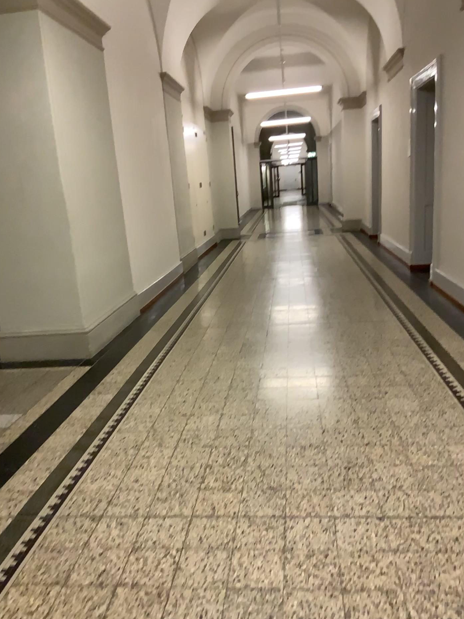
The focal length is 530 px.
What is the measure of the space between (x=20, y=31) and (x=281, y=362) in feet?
10.7

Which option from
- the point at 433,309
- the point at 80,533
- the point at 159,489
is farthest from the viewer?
the point at 433,309

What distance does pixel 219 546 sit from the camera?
2080mm

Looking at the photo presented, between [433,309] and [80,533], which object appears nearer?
[80,533]

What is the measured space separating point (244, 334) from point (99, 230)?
1.67 m

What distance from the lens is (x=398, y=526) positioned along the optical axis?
2123 millimetres

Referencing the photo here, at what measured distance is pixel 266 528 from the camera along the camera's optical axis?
85.2 inches

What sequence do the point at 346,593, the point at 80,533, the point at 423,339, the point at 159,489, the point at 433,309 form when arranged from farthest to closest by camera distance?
the point at 433,309 > the point at 423,339 > the point at 159,489 > the point at 80,533 > the point at 346,593

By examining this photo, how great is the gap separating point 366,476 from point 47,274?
3.15 metres

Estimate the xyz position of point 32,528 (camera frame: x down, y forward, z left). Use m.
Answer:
(0.93, 2.27, 0.85)

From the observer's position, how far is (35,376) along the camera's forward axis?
4257 mm

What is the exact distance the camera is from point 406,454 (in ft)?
8.73

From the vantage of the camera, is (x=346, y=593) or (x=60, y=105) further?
(x=60, y=105)

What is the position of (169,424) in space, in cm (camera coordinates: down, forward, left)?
(69, 318, 37)

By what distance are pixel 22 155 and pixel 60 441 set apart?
2.43m

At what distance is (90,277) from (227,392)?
1891 mm

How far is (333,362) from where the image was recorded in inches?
160

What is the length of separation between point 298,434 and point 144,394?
1216 mm

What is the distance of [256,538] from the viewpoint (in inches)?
83.1

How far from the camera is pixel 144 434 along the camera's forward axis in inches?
121

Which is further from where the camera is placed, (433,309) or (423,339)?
(433,309)

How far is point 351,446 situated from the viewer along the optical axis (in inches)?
110

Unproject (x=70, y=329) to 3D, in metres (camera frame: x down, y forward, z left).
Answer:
(0.18, 4.60, 1.41)
